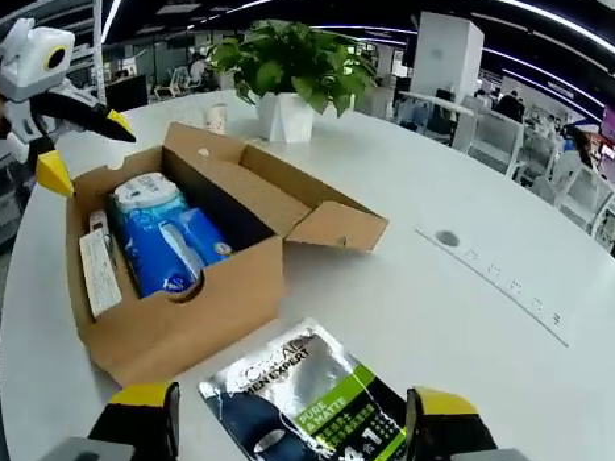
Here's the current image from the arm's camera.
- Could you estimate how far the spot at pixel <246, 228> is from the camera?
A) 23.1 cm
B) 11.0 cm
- A)
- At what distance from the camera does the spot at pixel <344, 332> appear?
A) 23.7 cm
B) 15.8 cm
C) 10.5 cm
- A)
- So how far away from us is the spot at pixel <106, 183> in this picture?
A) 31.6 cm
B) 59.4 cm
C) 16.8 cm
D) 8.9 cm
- A)
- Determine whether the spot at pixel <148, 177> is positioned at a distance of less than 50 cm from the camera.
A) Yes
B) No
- A)
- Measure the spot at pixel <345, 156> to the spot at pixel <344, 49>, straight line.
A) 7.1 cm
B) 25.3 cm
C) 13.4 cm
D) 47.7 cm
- B)
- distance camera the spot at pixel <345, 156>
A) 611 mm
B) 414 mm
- A)
